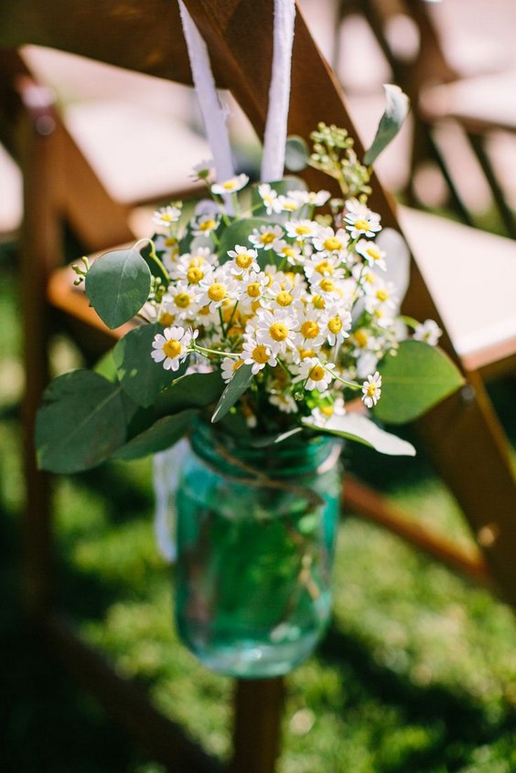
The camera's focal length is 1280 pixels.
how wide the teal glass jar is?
3 inches
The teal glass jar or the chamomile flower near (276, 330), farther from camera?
The teal glass jar
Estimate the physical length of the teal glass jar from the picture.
5 inches
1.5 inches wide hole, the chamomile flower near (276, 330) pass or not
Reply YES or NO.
YES
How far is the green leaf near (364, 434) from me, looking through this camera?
25 inches
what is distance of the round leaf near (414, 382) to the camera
26 inches
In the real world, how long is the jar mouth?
3 inches
